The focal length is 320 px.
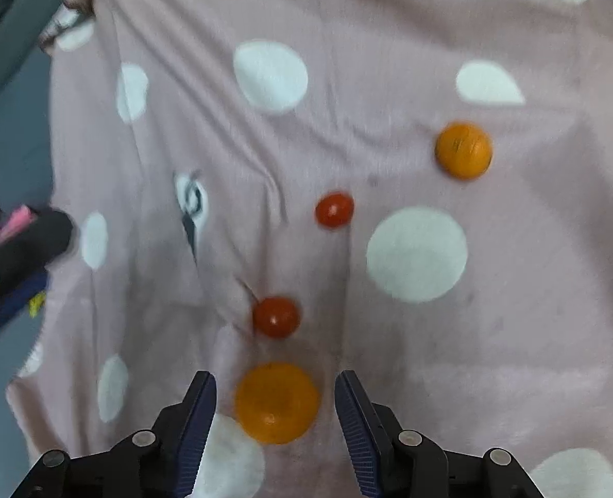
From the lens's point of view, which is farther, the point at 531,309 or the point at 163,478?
the point at 531,309

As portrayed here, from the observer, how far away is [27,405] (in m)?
0.219

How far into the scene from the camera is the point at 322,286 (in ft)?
0.688

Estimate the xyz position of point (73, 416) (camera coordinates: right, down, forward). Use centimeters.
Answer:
(-23.2, 16.0, 22.1)

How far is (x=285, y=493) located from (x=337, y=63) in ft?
1.018

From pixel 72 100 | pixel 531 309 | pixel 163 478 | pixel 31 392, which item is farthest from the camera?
pixel 72 100

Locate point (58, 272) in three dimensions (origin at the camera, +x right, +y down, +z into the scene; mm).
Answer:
(-331, 19, 333)

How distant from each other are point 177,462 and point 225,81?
278 millimetres

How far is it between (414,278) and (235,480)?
0.160 metres

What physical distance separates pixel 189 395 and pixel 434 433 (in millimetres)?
122

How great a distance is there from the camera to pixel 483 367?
143 mm

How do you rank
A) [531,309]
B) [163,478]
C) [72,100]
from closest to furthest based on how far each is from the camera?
[163,478], [531,309], [72,100]

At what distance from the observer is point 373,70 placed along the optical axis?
0.238m

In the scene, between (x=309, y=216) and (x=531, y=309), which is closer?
(x=531, y=309)

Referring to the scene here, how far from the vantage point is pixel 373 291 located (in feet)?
0.638

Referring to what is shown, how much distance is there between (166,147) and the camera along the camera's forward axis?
10.00 inches

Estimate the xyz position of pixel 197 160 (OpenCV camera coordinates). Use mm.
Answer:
(-84, -72, 236)

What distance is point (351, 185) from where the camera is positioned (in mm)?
248

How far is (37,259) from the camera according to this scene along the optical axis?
0.244 feet

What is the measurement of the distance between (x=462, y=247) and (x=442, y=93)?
0.447ft

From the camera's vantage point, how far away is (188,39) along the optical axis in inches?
9.25

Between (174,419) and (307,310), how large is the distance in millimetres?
132

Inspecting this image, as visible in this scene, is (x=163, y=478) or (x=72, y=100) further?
(x=72, y=100)
